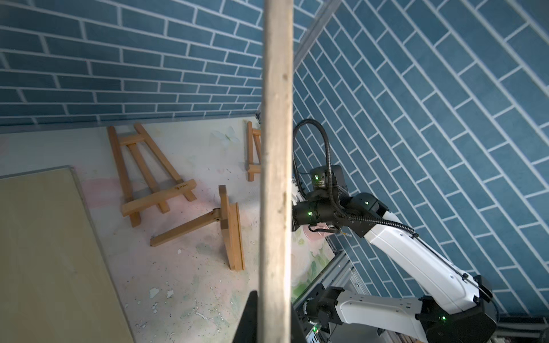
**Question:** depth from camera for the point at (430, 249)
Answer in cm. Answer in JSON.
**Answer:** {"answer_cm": 36.3}

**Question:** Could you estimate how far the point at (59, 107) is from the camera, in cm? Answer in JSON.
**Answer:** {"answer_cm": 49.1}

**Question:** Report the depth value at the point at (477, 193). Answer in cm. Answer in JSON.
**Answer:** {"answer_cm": 52.5}

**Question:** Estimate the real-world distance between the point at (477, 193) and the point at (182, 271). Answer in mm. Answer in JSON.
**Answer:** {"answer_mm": 818}

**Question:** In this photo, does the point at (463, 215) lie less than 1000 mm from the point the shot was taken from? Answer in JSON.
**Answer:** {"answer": true}

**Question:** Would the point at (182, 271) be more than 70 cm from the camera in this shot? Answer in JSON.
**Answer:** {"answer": false}

